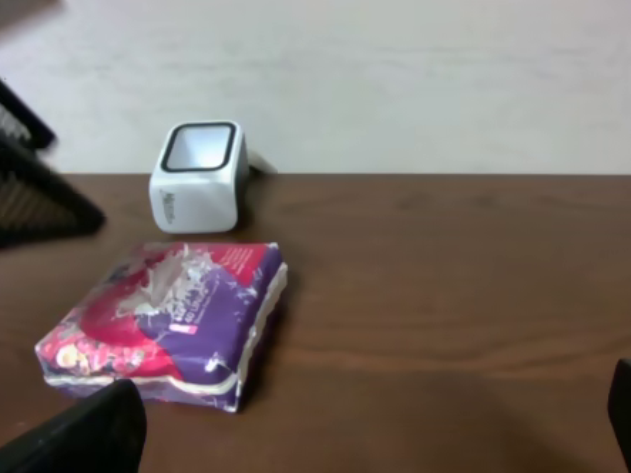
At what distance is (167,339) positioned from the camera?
0.283 metres

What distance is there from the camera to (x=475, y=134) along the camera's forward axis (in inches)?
22.08

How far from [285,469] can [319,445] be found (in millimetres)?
24

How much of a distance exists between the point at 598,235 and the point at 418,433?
1.000 feet

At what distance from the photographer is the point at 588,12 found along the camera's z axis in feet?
1.554

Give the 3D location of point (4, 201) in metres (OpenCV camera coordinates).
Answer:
(-0.133, -0.015, 0.214)

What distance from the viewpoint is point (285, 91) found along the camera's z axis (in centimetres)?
57.7

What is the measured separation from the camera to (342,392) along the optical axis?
304 millimetres

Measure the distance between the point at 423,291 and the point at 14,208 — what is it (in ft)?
0.942

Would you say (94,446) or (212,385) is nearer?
(94,446)

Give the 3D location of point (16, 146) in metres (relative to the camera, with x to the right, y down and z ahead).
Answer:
(-0.121, -0.037, 0.201)

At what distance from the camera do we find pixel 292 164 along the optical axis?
62.4 cm

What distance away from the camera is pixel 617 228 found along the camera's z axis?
0.446 m

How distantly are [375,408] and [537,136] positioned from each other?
0.421 metres

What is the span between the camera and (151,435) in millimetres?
293

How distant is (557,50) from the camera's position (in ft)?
1.630

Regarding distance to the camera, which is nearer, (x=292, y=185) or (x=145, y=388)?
(x=145, y=388)

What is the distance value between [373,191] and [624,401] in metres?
0.489

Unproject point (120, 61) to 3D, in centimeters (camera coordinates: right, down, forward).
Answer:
(-23.7, -21.5, 59.7)

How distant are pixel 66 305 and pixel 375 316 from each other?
264 mm

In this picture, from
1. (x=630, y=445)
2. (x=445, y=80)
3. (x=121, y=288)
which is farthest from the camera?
(x=445, y=80)

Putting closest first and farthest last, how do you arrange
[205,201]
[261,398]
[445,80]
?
[261,398] → [205,201] → [445,80]

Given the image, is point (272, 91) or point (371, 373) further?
point (272, 91)
